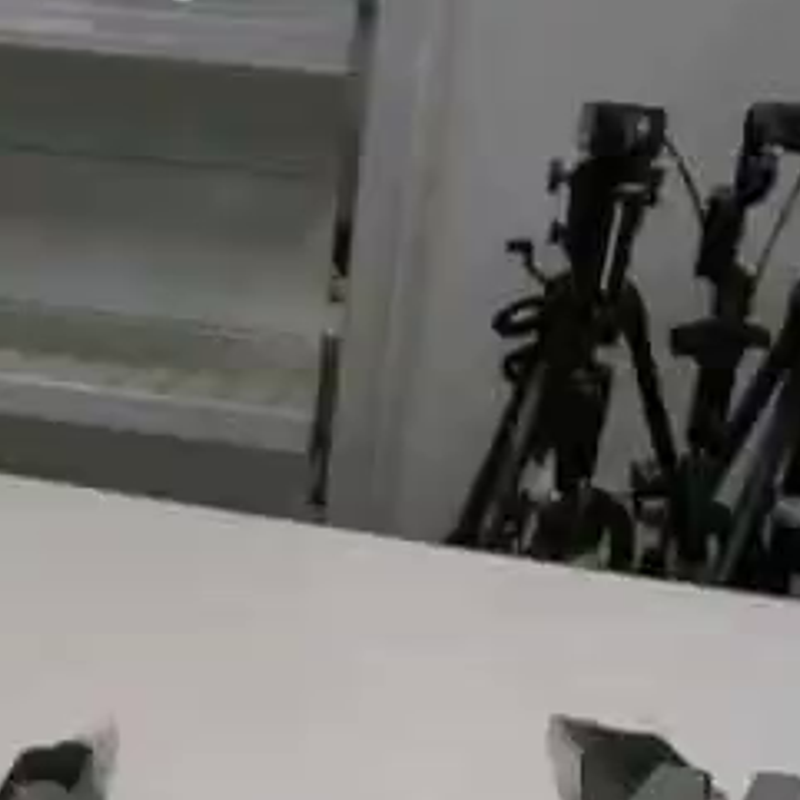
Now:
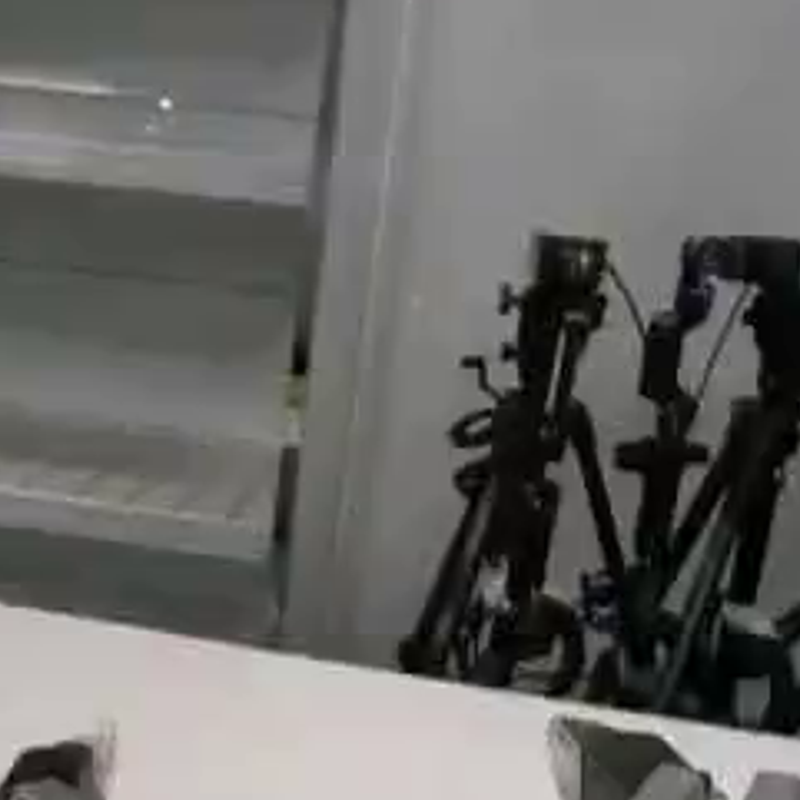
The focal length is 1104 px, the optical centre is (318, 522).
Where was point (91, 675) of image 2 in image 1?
[132, 555]
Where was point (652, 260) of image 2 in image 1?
[713, 130]
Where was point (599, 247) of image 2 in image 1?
[656, 114]
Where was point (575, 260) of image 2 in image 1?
[633, 128]
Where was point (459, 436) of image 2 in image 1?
[504, 325]
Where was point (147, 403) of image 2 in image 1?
[179, 295]
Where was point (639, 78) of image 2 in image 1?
out of view
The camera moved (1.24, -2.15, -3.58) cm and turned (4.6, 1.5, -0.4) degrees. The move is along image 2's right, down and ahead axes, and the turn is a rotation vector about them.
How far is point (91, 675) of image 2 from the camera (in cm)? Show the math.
In image 1: (132, 555)
Lens distortion: small
With the camera's turn undone = (132, 555) rotated by (-4.6, -1.5, 0.4) degrees = (100, 643)
Parallax in y = 643 - 675 = -32 px
Pixels from centre = 643 - 522 = 121 px
Depth = (focal length * move down - pixels from centre * move ahead) / parallax = (1104 * (-2.15) - 121 * (-3.58)) / (-32) = (-2373.6 - (-433.18)) / (-32) = -1940.42 / (-32) = 60.6 cm
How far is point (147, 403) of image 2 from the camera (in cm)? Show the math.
In image 1: (179, 295)
Lens distortion: small
With the camera's turn undone = (179, 295) rotated by (-4.6, -1.5, 0.4) degrees = (153, 384)
Parallax in y = 384 - 403 = -19 px
Pixels from centre = 384 - 522 = -138 px
Depth = (focal length * move down - pixels from centre * move ahead) / parallax = (1104 * (-2.15) - (-138) * (-3.58)) / (-19) = (-2373.6 - 494.04) / (-19) = -2867.64 / (-19) = 150.9 cm
